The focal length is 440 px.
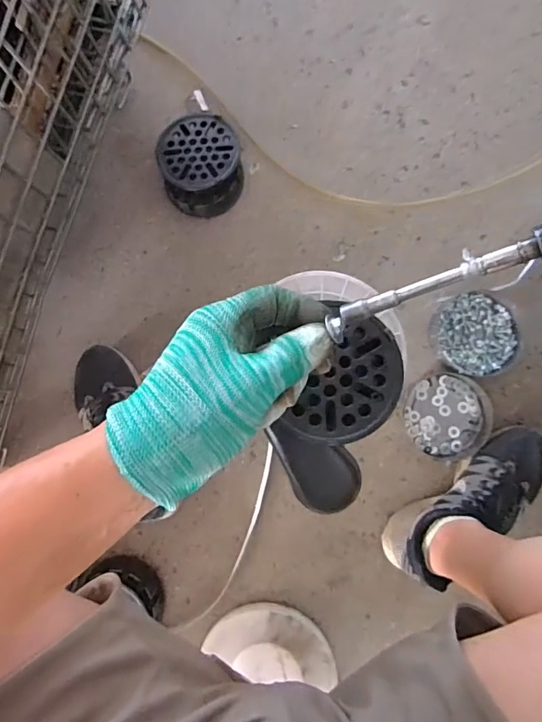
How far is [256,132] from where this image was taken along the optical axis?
0.729 metres

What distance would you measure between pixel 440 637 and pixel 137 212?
70.4 cm

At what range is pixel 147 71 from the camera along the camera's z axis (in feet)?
2.300

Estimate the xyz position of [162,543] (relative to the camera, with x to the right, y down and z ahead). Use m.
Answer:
(-0.178, 0.294, 0.721)

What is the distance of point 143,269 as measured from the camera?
736 mm

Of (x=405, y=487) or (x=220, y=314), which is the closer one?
(x=220, y=314)

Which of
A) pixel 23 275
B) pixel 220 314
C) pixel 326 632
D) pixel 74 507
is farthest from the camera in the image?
pixel 326 632

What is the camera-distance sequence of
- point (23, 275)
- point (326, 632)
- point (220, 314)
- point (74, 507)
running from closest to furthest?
point (74, 507)
point (220, 314)
point (23, 275)
point (326, 632)

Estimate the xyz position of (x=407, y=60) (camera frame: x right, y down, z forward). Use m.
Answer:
(0.225, -0.502, 0.727)

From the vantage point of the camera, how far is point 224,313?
24.8cm

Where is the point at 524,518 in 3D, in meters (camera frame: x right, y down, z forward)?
(0.356, 0.221, 0.660)

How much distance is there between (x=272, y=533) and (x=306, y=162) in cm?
61.3

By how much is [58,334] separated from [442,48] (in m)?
0.794

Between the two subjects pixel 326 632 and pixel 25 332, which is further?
pixel 326 632

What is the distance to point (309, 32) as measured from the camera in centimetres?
72.7

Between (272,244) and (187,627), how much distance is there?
62.5 centimetres

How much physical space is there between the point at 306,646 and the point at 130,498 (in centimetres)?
60.7

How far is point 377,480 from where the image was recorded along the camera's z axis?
28.59 inches

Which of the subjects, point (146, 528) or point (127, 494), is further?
point (146, 528)

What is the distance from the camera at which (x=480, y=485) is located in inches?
25.82

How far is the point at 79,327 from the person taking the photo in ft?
2.399

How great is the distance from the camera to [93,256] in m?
0.723

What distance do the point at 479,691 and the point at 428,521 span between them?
0.306 metres
